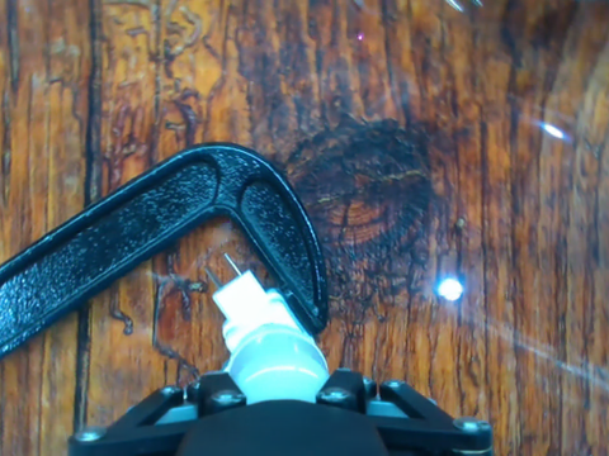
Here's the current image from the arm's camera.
camera-to-black clamp near (138, 241) distance (cm):
34.2
the point at (373, 71) depth (cm):
36.6
camera-to-point at (81, 341) distance (cm):
35.1
line length the black clamp near (138, 241) to the point at (373, 24) (cm):
19.8
Euclidean the point at (388, 158)–the point at (443, 215) (cm):
5.2
the point at (345, 343) distance to camera (cm):
37.2
